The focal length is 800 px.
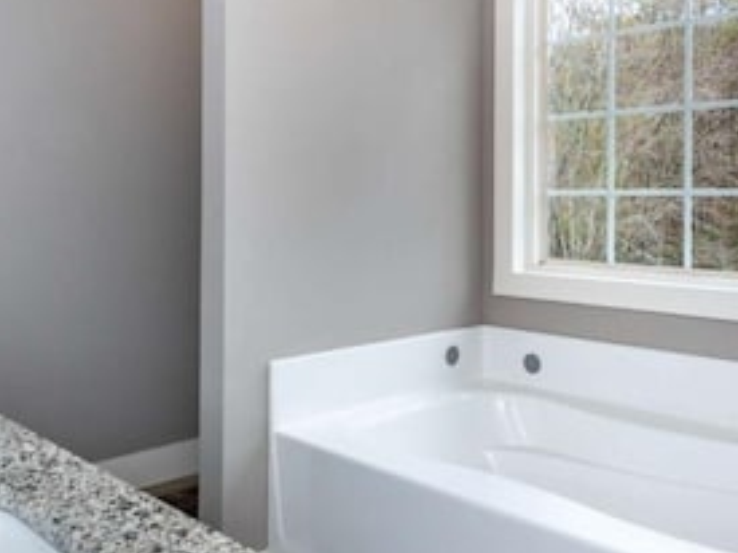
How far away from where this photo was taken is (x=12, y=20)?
8.60 ft

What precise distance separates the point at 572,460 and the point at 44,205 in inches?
78.7

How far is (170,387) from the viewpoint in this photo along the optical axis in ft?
10.6

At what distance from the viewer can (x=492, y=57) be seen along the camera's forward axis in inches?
118

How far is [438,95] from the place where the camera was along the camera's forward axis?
285 cm

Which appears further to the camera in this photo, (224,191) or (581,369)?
(581,369)

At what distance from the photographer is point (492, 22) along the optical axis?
2.99 m

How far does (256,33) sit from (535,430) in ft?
5.15

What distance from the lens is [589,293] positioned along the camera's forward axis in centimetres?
277

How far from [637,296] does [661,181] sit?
0.39 meters

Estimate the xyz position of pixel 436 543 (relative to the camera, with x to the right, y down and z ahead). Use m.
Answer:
(0.15, 0.64, 1.92)

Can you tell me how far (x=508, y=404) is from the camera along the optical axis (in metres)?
2.81

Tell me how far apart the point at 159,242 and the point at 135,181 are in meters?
0.27

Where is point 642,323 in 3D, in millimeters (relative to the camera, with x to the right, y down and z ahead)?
(854, 153, 2679)

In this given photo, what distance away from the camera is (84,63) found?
2.84 metres

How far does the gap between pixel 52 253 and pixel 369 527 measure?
154cm

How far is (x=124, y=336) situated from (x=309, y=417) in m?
1.03

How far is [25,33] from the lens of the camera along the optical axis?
2.66 m

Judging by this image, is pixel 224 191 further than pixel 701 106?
No

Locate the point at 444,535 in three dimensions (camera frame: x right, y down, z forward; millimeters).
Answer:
(168, 611, 1904)

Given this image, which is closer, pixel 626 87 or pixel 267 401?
pixel 267 401
